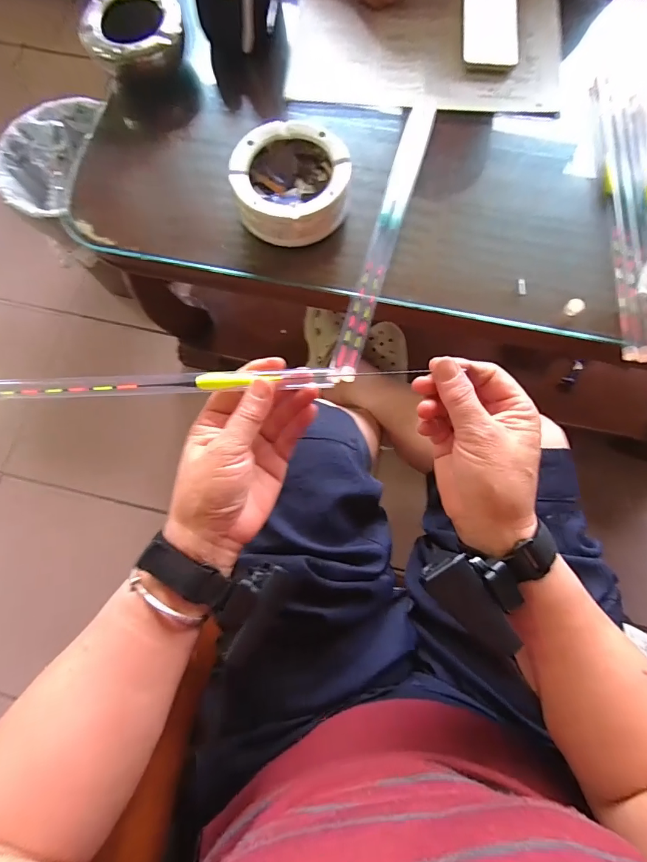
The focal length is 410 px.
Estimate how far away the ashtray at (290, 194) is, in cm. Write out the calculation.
Opposite edges: (290, 120), (290, 247)
Real size ≈ 15.6 cm
Apparent size = 247 - 120 = 127 px
Distance = focal length * real size / apparent size = 410 * 15.6 / 127 = 50.4 cm
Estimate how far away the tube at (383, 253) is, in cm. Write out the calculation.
Opposite edges: (426, 101), (340, 373)
Real size ≈ 35.4 cm
Apparent size = sqrt((426 - 340)^2 + (373 - 101)^2) = 285 px
Distance = focal length * real size / apparent size = 410 * 35.4 / 285 = 50.9 cm
